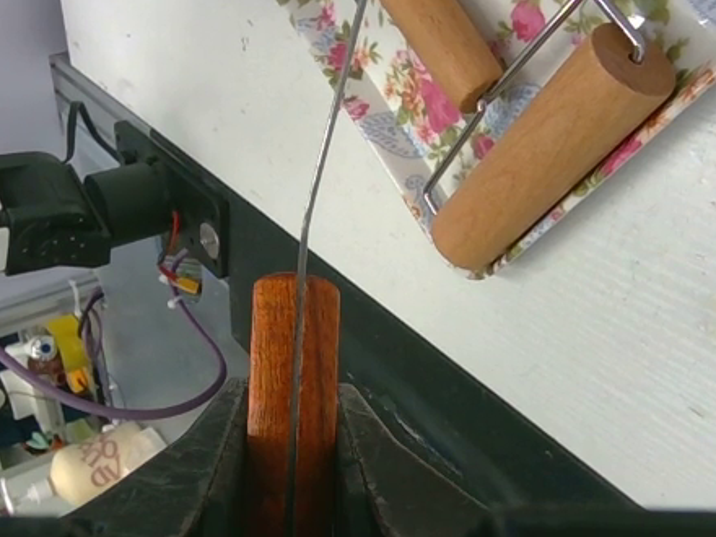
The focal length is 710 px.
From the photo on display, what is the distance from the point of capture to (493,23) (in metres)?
0.278

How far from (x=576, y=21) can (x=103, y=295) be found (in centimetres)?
78.9

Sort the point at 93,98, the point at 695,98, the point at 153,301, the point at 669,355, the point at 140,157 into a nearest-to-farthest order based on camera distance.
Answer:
the point at 695,98
the point at 669,355
the point at 140,157
the point at 93,98
the point at 153,301

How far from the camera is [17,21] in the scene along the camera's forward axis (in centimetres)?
73.2

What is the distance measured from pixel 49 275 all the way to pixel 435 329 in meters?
0.662

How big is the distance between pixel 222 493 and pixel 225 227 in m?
0.462

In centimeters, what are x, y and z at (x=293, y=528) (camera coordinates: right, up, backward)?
(-1.0, -3.9, -10.3)

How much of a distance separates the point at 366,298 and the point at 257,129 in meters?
0.135

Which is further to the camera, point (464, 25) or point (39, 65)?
point (39, 65)

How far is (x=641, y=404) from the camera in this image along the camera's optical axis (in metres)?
0.277

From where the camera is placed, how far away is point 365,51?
0.345 m

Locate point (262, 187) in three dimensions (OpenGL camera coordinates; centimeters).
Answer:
(-6.4, 5.3, -47.3)

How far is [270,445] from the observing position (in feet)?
0.349

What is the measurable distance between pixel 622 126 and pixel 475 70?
6.2cm

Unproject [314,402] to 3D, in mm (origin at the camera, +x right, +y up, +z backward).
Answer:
(-7, -21, -109)

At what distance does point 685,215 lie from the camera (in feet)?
0.796

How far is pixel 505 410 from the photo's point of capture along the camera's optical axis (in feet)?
1.120

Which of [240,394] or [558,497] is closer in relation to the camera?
[240,394]

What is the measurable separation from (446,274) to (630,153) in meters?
0.129

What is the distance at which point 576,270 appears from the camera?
0.935 feet

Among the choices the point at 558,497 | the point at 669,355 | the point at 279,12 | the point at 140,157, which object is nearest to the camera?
the point at 669,355

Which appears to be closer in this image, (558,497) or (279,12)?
(558,497)

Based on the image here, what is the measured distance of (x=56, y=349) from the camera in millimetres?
1046
